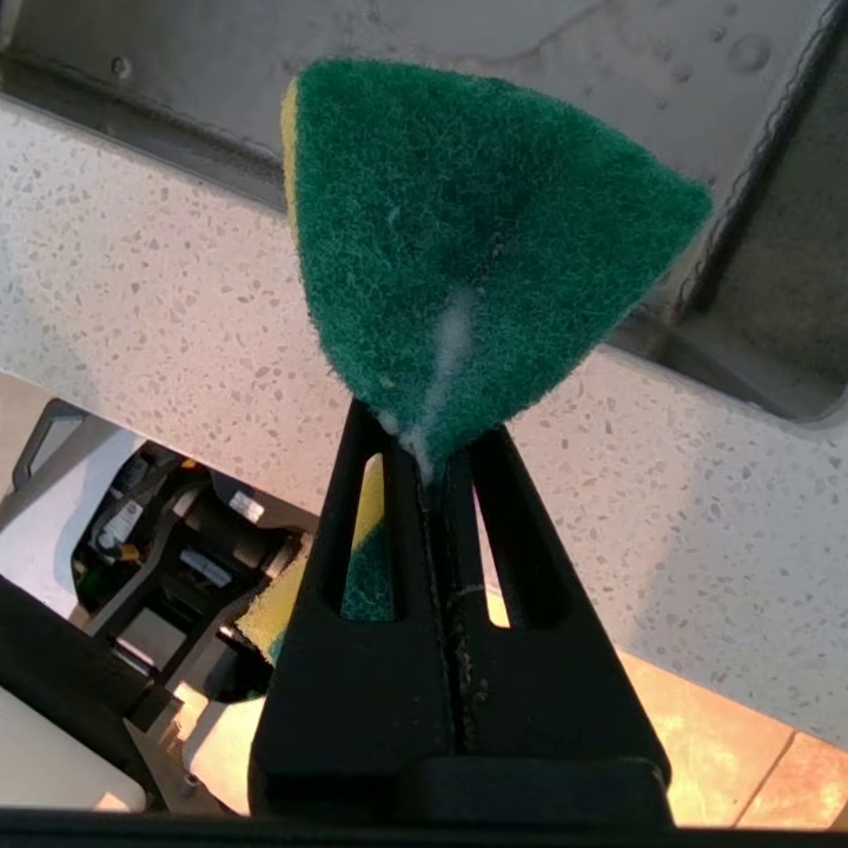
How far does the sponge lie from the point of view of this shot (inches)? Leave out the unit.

3.9

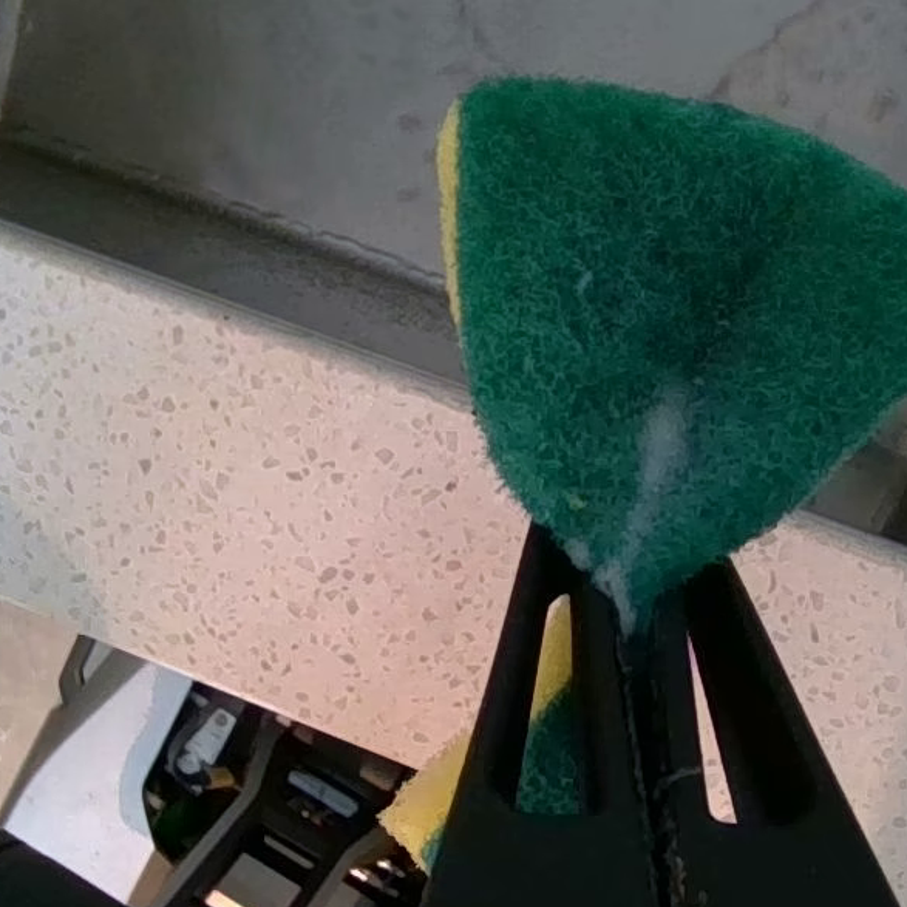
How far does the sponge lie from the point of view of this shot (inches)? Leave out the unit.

4.0

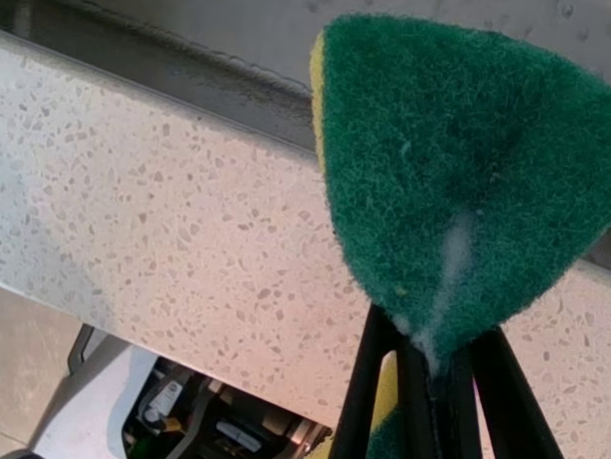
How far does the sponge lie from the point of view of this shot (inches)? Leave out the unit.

3.9

